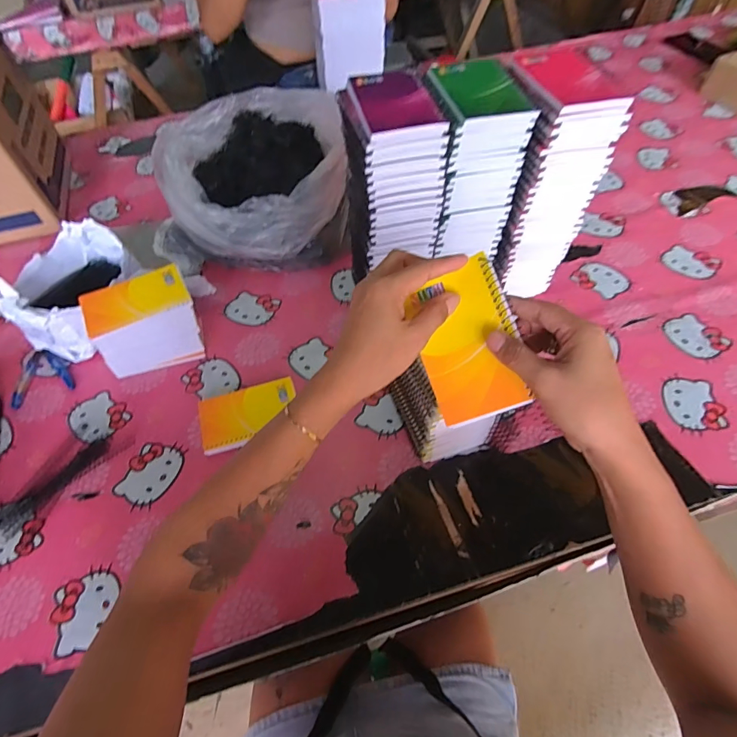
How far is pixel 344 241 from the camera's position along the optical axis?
2.505 ft

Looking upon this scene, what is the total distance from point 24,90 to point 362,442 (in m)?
0.991

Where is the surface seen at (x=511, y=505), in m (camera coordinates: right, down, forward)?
(0.169, 0.164, 0.495)

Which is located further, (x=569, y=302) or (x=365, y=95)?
(x=569, y=302)

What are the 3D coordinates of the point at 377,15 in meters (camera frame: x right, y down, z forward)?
(0.015, -0.717, 0.926)

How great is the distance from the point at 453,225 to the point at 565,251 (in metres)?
0.180

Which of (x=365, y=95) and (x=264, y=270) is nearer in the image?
(x=365, y=95)

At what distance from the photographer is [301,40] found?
116.8 centimetres

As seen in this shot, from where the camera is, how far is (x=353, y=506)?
498 millimetres

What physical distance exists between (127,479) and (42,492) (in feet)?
0.342

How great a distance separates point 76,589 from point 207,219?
537 mm

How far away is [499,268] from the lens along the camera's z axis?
64.5cm

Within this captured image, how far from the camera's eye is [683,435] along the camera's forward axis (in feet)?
1.805

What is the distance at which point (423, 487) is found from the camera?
0.512m

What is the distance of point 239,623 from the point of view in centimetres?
42.6

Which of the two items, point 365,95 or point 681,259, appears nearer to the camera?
point 365,95

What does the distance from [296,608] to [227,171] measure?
26.45 inches

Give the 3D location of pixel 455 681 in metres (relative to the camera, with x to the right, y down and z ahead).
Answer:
(0.114, 0.413, 0.527)

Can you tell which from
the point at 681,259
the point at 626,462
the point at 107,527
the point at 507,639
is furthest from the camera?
the point at 507,639

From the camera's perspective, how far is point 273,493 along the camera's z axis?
1.081 ft

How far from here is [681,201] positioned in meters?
0.841

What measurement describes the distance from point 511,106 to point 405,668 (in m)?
0.733

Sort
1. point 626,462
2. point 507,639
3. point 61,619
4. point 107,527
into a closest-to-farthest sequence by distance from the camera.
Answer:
point 626,462
point 61,619
point 107,527
point 507,639
